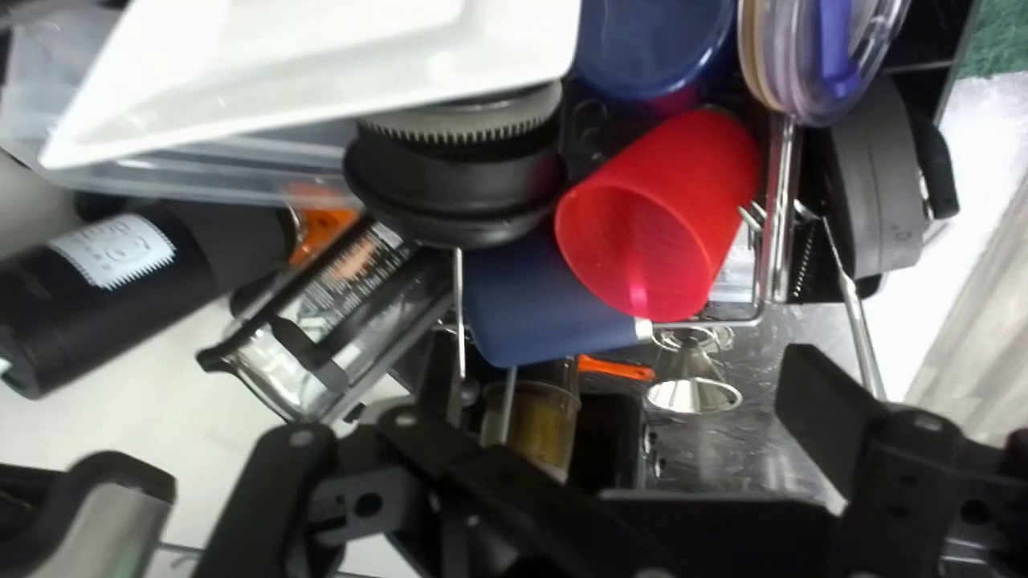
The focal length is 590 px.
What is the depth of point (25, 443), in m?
0.354
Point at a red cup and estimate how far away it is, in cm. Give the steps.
Location: (647, 217)
Edge pixels: (608, 304), (697, 110)
Apparent span = sqrt((697 - 608)^2 + (304 - 110)^2) = 213 px
Actual span: about 10.1 cm
Distance = focal length * actual span / apparent span = 590 * 10.1 / 213 = 28.0 cm
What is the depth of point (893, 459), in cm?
9.7
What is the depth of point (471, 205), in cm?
24.3
